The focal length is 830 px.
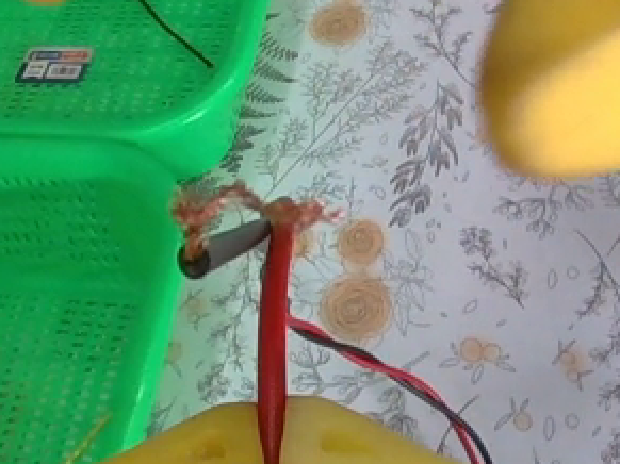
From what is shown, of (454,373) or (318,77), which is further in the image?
(318,77)

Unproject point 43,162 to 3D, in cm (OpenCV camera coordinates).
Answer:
(-14.0, -3.6, 42.7)

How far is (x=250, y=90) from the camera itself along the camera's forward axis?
0.55m

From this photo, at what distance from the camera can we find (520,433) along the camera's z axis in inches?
16.33

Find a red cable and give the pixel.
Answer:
(273, 335)

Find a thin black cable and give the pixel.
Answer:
(150, 9)

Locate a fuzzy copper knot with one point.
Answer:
(282,213)

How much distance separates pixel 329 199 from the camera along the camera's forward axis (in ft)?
1.64

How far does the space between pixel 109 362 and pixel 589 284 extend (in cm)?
26.1

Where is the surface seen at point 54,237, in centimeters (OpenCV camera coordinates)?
(-14.7, 0.3, 47.3)

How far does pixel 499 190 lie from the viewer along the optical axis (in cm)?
48.4

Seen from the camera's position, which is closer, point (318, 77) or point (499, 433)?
point (499, 433)

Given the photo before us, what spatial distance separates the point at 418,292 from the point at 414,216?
4.9cm

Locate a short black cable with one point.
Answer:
(222, 252)

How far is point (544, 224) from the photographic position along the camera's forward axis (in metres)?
0.47

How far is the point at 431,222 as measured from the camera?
0.48 m

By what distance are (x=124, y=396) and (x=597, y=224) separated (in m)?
0.27

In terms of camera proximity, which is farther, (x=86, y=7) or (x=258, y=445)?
(x=86, y=7)

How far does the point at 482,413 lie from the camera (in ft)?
1.38

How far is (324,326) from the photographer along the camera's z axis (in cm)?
45.8

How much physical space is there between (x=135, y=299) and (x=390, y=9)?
266 millimetres
